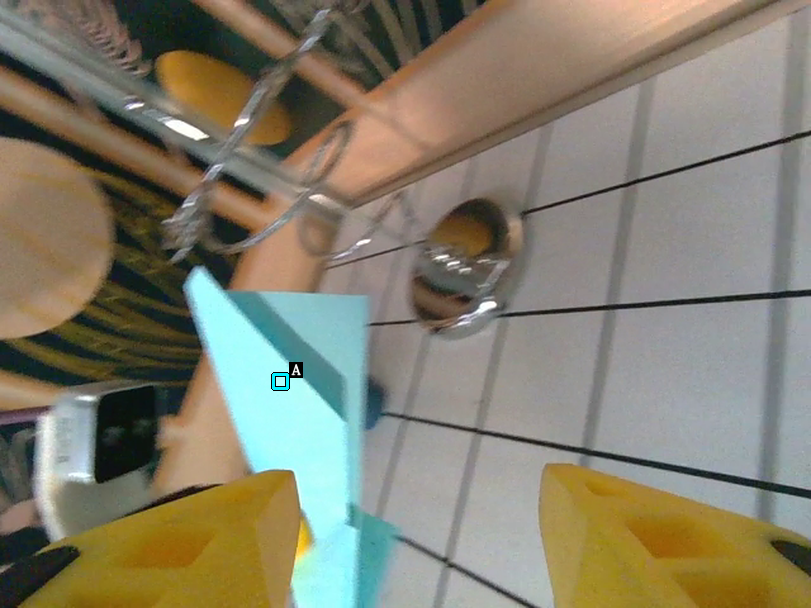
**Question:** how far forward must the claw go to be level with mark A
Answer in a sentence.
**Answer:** Depth-wise, along the approach, mark A lies in front of the fingers by 113 mm.

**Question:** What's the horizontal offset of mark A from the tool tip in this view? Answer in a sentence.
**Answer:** The lateral shift required before the jaws line up with mark A is 57 mm left.

